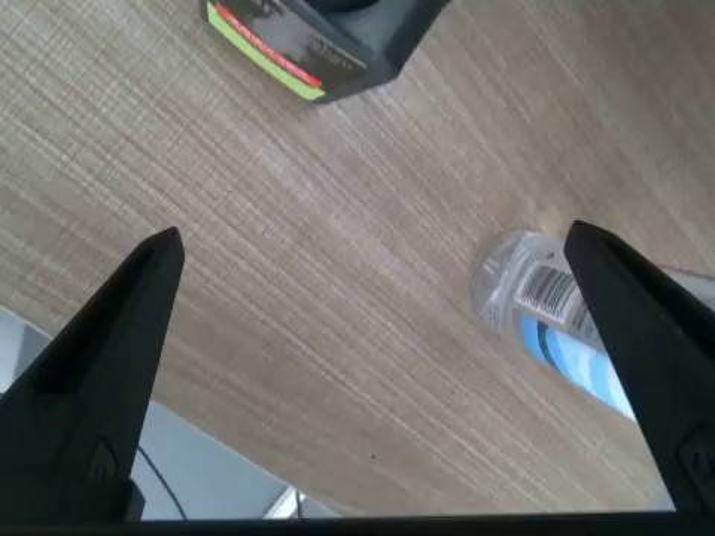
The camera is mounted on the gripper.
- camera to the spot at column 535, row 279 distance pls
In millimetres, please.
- 223 mm.
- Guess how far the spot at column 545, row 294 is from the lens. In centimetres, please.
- 21 cm.
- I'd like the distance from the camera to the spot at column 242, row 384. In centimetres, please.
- 24 cm.
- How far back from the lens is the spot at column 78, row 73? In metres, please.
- 0.19 m.
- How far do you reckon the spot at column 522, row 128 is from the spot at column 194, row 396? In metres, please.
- 0.21 m.
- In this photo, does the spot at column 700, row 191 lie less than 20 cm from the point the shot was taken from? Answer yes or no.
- No.
